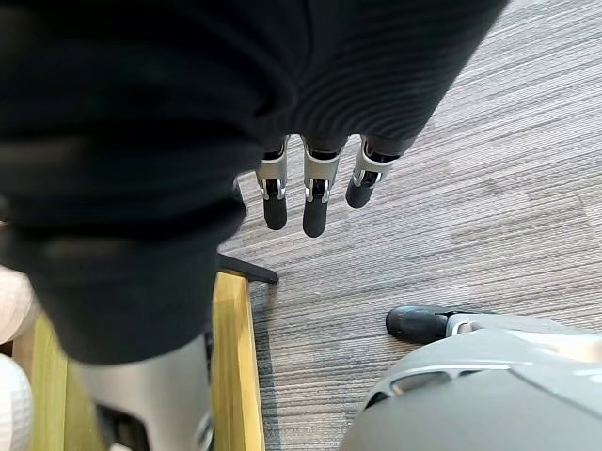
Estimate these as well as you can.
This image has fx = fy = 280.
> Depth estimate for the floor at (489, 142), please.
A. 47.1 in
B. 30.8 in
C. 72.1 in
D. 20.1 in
D
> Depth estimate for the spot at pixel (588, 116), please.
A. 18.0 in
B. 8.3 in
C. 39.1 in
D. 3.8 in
A
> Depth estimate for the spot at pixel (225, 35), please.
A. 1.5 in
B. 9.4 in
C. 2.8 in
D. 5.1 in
A
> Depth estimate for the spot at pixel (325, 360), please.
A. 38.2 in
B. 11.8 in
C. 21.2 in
C
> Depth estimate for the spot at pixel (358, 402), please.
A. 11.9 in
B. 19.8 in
B
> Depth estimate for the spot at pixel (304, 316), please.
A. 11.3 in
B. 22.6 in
B
